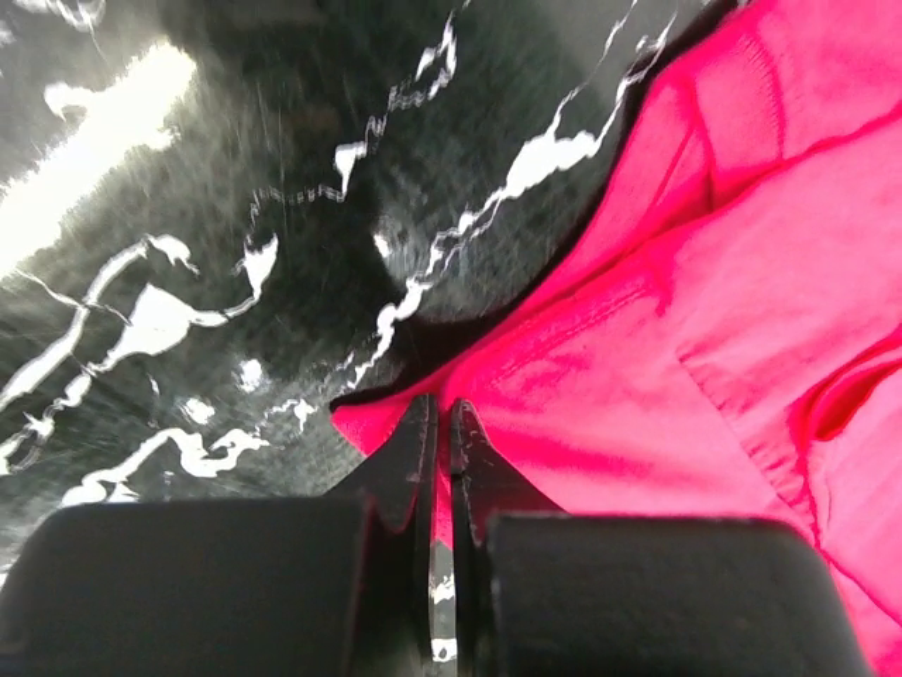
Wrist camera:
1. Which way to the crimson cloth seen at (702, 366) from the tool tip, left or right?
Right
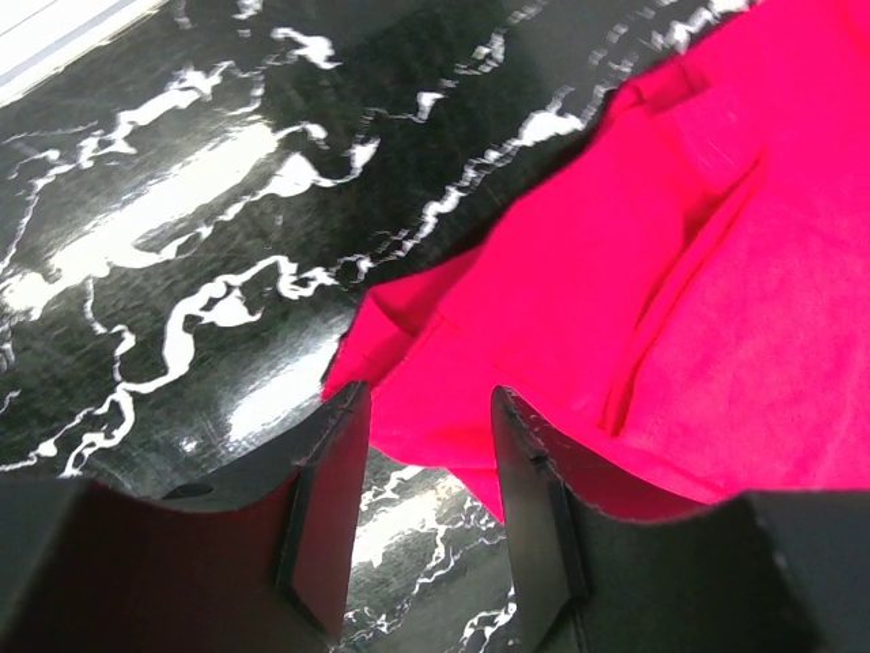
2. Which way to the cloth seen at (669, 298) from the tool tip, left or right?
Right
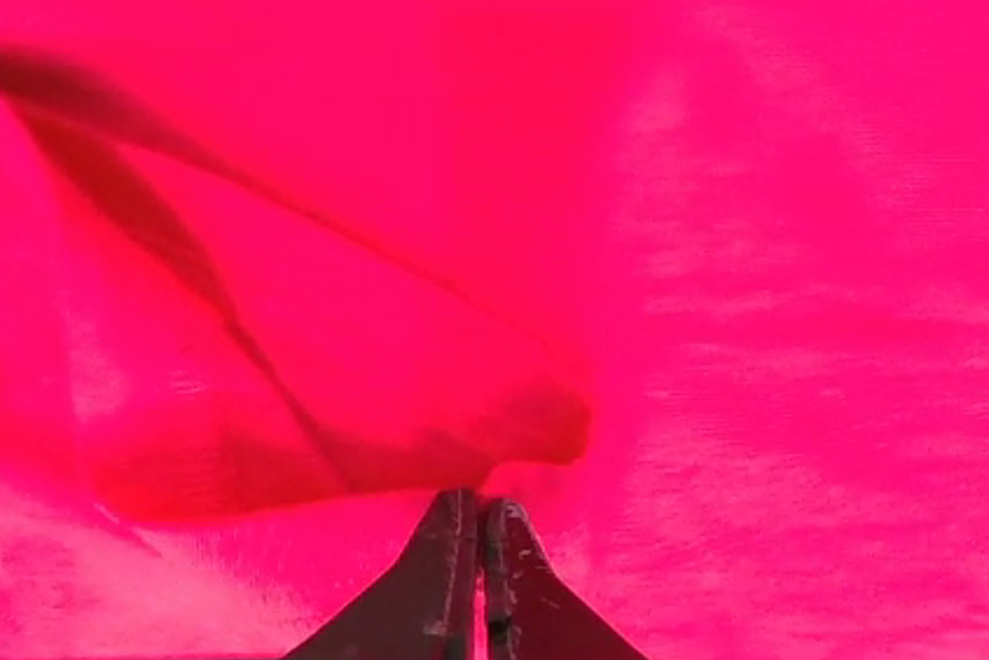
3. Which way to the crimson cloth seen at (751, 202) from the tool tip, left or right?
Right
